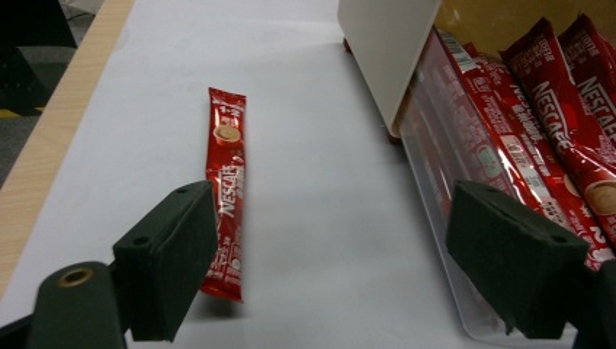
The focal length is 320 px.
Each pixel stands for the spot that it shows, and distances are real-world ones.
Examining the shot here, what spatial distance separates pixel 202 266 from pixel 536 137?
0.161 m

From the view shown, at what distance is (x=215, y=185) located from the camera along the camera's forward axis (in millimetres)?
157

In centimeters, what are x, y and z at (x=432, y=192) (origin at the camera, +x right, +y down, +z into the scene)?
(6.2, 0.9, 15.4)

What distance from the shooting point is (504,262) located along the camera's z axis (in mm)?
74

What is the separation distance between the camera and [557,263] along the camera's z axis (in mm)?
63

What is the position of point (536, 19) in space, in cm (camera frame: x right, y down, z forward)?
(13.0, -8.7, 17.6)

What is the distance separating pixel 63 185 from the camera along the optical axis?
6.68 inches

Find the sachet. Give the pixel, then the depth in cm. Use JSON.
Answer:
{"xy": [225, 181], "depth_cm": 16.1}

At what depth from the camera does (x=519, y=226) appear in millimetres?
70

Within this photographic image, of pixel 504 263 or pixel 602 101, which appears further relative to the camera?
pixel 602 101

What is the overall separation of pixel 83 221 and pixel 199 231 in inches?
4.29

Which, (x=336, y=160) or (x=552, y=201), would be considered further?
(x=336, y=160)

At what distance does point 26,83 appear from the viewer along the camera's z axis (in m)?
1.177

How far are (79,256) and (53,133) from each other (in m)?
0.127

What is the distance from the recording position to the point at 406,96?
0.570ft

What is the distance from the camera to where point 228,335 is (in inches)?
5.02
